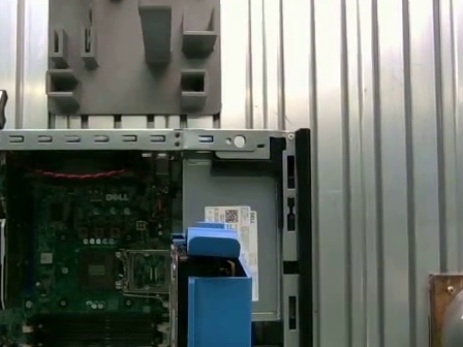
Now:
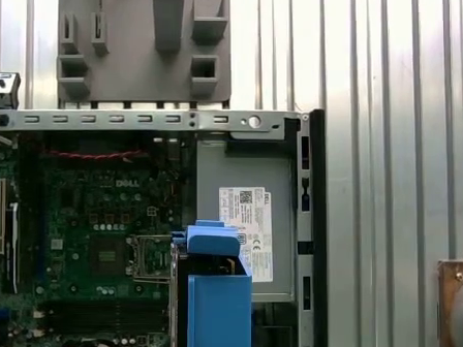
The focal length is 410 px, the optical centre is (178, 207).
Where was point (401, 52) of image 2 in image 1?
[391, 62]
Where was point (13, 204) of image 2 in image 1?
[1, 220]
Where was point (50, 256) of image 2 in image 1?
[39, 270]
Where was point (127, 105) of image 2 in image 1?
[117, 119]
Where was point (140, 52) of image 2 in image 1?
[130, 65]
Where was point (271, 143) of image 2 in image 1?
[256, 162]
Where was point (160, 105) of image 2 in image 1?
[150, 119]
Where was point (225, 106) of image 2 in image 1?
[216, 120]
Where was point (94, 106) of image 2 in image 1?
[84, 120]
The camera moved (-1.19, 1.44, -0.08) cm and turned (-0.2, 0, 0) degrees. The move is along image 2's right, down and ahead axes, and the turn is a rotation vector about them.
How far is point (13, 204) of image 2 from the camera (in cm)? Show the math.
In image 1: (1, 220)
Lens distortion: small
With the camera's turn undone = (1, 220) rotated by (0.2, 0, 0) degrees = (1, 219)
Parallax in y = 219 - 204 = 15 px
Pixels from centre = 219 - 207 = 12 px
Depth = (focal length * move down - pixels from centre * move ahead) / parallax = (410 * 1.44 - 12 * (-0.08)) / 15 = (590.4 - (-0.96)) / 15 = 591.36 / 15 = 39.4 cm
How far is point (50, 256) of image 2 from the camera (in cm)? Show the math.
In image 1: (39, 270)
Lens distortion: small
With the camera's turn undone = (39, 270) rotated by (0.2, 0, 0) degrees = (39, 269)
Parallax in y = 269 - 256 = 13 px
Pixels from centre = 269 - 207 = 62 px
Depth = (focal length * move down - pixels from centre * move ahead) / parallax = (410 * 1.44 - 62 * (-0.08)) / 13 = (590.4 - (-4.96)) / 13 = 595.36 / 13 = 45.8 cm
